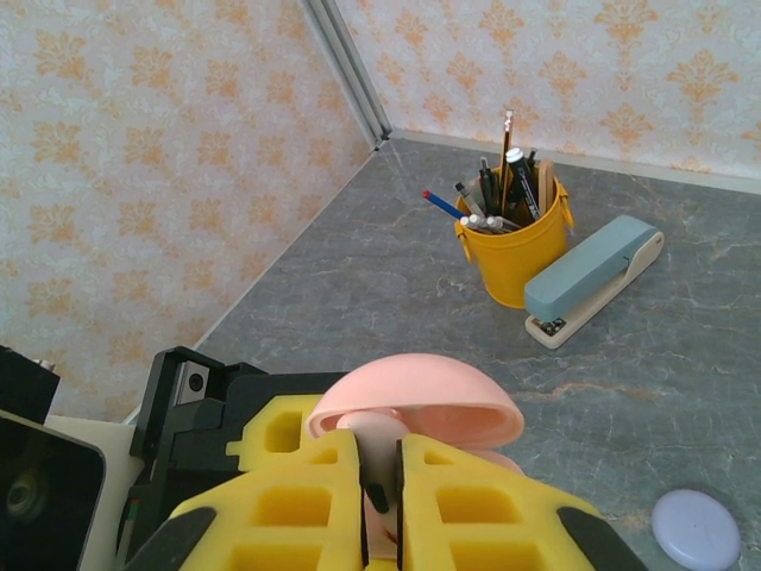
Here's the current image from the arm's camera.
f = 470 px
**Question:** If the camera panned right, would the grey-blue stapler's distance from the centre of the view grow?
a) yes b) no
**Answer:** b) no

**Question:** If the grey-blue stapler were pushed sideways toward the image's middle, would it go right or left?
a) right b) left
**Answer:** b) left

